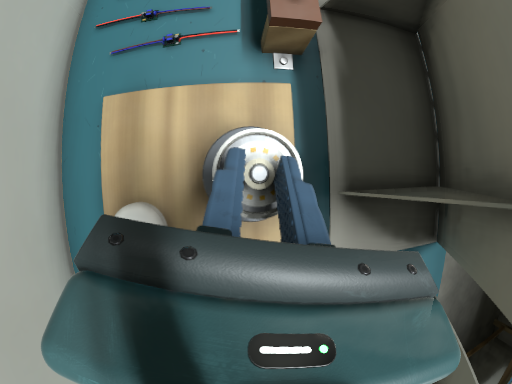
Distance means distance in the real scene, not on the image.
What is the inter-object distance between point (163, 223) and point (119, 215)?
4.6cm

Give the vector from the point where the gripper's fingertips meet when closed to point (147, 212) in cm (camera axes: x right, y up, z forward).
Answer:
(-10.7, -3.7, 6.4)

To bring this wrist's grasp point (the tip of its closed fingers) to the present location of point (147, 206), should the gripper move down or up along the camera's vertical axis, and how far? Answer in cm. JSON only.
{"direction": "down", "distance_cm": 3.1}

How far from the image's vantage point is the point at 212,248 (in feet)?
0.20

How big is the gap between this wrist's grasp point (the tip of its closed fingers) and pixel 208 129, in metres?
0.12

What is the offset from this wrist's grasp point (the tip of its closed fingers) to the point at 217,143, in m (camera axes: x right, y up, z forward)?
(-0.038, 0.028, 0.064)

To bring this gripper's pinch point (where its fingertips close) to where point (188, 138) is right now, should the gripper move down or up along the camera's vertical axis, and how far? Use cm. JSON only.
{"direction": "up", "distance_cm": 3.9}

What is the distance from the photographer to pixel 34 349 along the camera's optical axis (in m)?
0.14

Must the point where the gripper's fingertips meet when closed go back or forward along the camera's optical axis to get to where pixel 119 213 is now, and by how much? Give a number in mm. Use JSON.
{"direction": "forward", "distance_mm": 57}

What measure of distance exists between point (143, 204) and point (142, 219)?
23mm

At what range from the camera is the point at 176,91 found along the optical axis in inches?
9.31

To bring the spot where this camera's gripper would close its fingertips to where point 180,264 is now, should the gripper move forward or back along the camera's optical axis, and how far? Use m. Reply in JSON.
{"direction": "back", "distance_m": 0.096}

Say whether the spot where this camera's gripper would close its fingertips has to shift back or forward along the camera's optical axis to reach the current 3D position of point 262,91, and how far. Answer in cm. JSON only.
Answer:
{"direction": "forward", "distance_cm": 9.4}

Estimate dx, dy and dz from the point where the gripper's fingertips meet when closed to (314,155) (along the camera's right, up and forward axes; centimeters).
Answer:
(6.4, 2.5, 11.6)

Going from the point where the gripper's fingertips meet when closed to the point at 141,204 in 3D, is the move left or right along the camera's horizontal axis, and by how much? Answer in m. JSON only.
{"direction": "left", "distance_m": 0.118}

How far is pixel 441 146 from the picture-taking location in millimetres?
271

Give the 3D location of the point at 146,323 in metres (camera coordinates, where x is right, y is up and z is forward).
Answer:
(-0.022, -0.027, 0.040)

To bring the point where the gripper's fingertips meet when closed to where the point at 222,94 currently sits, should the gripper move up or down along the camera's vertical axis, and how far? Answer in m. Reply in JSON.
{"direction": "up", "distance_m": 0.088}

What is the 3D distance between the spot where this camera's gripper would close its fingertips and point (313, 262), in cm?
9.6
